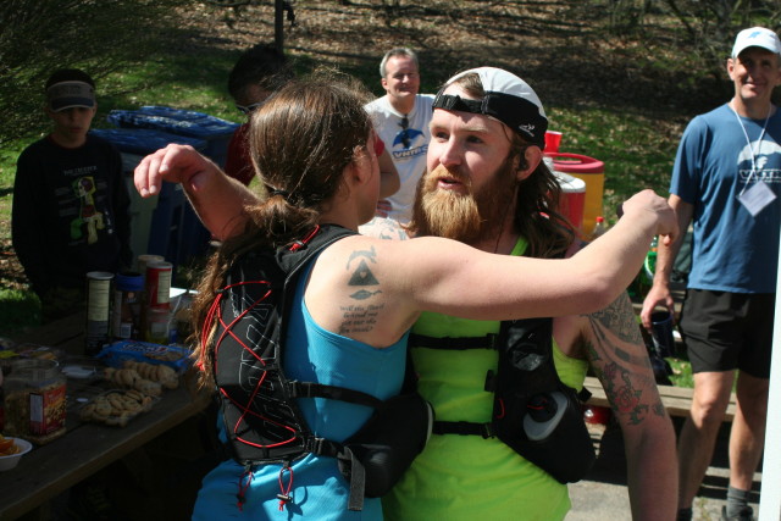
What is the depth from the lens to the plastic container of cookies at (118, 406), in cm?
301.4
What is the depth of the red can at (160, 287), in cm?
359.0
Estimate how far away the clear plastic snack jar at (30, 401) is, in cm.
278.9
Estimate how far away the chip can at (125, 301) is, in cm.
357.8
